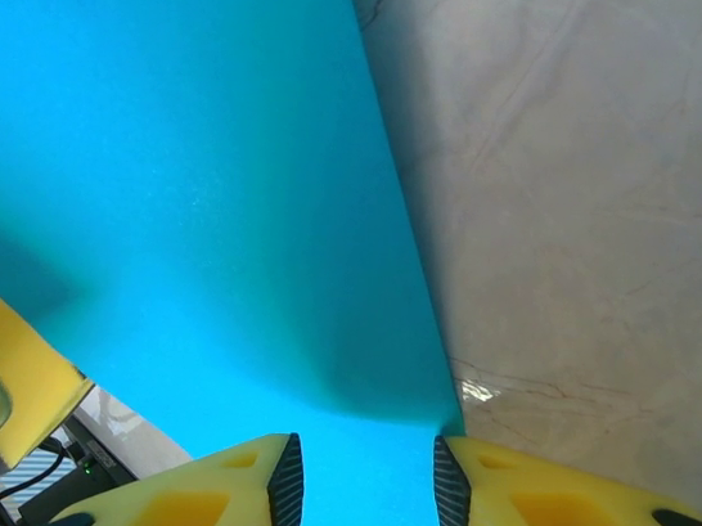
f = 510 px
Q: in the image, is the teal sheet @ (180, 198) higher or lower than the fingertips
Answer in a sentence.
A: The teal sheet @ (180, 198) is higher in the image.
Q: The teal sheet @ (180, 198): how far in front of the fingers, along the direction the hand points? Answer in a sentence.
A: Ignoring sideways offset, the teal sheet @ (180, 198) is ahead of the fingertips along the approach axis by 0.7 in.
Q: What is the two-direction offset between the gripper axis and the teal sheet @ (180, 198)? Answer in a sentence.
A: The sideways and vertical offset from the gripper's axis to the teal sheet @ (180, 198) is 1.3 in left and 1.7 in up.
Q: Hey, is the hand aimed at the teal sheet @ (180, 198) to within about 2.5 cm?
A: No
